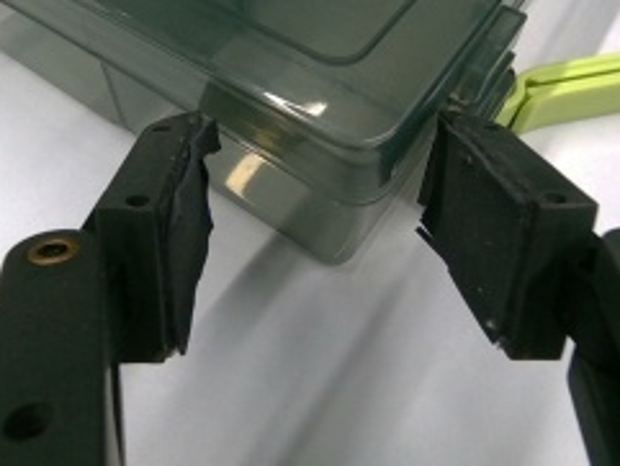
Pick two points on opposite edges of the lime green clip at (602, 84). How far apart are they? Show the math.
Physical span ~ 1.4 cm
Endpoints: (597, 58), (607, 110)
Span in the image = sqrt((607 - 597)**2 + (110 - 58)**2) = 53 px
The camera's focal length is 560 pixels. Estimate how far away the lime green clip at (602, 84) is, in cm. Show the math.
Depth = focal length * physical span / span in the image = 560 * 1.4 / 53 = 14.8 cm
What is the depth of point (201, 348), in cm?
11.4
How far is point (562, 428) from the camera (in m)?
0.105
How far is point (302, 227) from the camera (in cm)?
11.8
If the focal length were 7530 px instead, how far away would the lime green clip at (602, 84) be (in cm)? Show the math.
Depth = focal length * physical span / span in the image = 7530 * 1.4 / 53 = 198.9 cm
